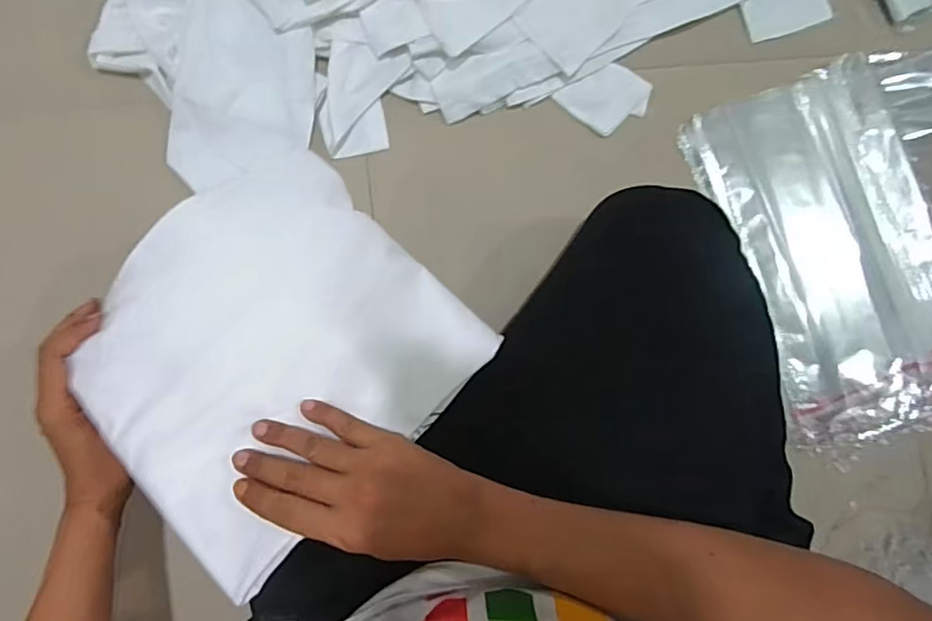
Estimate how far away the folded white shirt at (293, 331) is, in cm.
45.5
